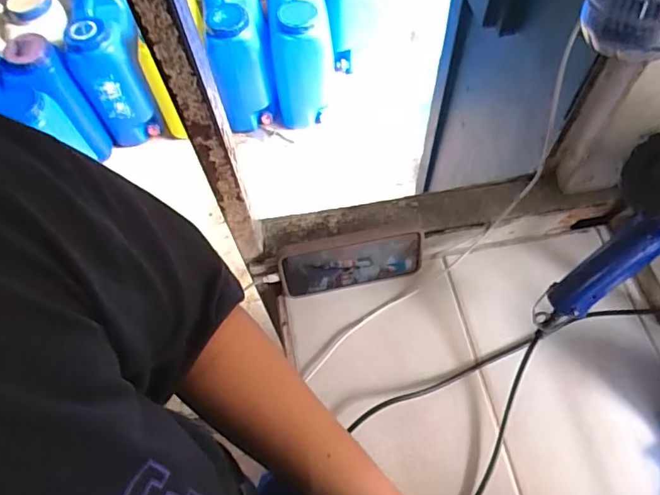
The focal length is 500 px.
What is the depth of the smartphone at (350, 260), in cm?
58.0
